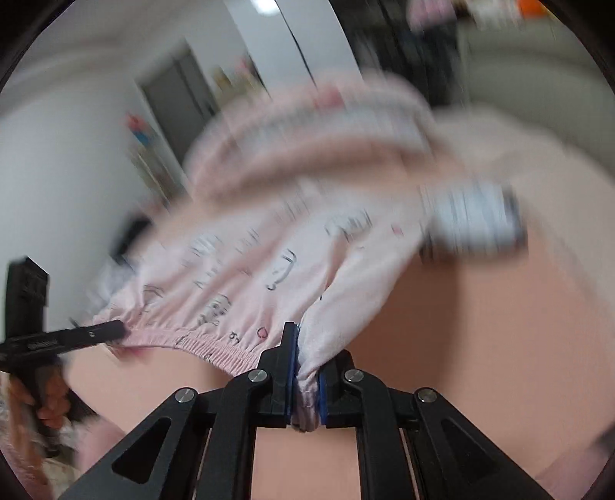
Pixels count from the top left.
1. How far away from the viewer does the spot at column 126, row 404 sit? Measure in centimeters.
The distance from the camera to the spot at column 126, row 404 is 36.0 centimeters.
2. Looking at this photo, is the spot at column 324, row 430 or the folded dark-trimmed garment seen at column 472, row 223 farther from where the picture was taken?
As for the spot at column 324, row 430 and the folded dark-trimmed garment seen at column 472, row 223, the farther away is the folded dark-trimmed garment seen at column 472, row 223.
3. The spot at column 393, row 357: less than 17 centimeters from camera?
no
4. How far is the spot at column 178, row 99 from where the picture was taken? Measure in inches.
The spot at column 178, row 99 is at a depth of 74.1 inches.
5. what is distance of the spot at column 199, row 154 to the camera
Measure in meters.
The spot at column 199, row 154 lies at roughly 0.848 meters from the camera.
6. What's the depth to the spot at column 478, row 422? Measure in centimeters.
In this image, the depth of the spot at column 478, row 422 is roughly 17.9 centimeters.
